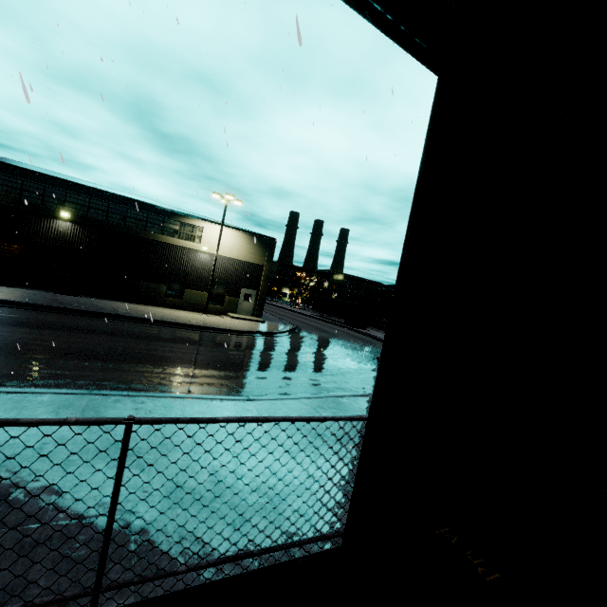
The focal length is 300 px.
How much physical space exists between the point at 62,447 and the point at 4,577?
7.28 ft

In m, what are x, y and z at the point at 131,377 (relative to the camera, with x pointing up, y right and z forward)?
(-2.15, -4.98, 8.78)

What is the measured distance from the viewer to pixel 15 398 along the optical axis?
584cm

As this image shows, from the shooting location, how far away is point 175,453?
514 centimetres

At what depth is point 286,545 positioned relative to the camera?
238cm

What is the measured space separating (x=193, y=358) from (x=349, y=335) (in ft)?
79.7

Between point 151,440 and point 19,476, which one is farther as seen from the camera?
point 151,440

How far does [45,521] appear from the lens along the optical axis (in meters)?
3.38

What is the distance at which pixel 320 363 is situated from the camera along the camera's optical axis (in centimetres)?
1628

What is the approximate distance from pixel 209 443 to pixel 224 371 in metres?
5.78

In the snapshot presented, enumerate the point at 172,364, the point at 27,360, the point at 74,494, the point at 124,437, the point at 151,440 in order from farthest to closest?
the point at 172,364 > the point at 27,360 > the point at 151,440 > the point at 74,494 > the point at 124,437

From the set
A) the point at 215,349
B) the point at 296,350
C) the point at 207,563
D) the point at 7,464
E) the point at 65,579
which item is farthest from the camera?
the point at 296,350

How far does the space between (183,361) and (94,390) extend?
15.2ft

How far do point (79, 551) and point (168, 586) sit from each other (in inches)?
40.3

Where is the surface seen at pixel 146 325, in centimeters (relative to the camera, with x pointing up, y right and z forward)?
(-123, -865, 1672)

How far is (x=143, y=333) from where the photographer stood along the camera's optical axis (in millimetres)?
14758

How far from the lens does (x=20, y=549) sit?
9.91ft

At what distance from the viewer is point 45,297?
58.2 feet

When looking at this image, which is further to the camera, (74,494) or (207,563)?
(74,494)

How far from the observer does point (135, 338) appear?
13484 millimetres

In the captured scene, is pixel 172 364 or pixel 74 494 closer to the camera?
pixel 74 494

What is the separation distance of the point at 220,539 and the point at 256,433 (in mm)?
2813

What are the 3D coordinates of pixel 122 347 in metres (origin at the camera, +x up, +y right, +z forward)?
(-1.69, -6.92, 11.62)
